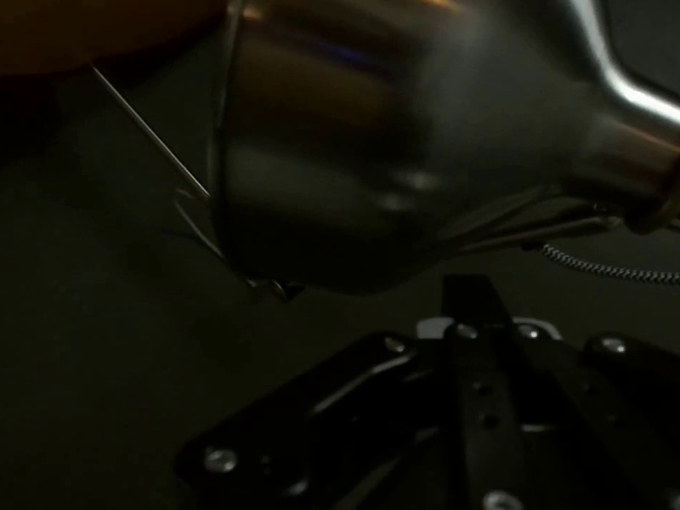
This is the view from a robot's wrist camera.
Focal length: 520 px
Pixel x=83, y=440: more than 1500 millimetres from the lens or not?
No
Please tell me the depth of pixel x=549, y=299 as seen from the camera. Reply in plain English.
The camera is 773 millimetres from pixel x=549, y=299.
How far is pixel x=15, y=278 from pixel x=86, y=276? Reply in plain English.
120 millimetres or so.
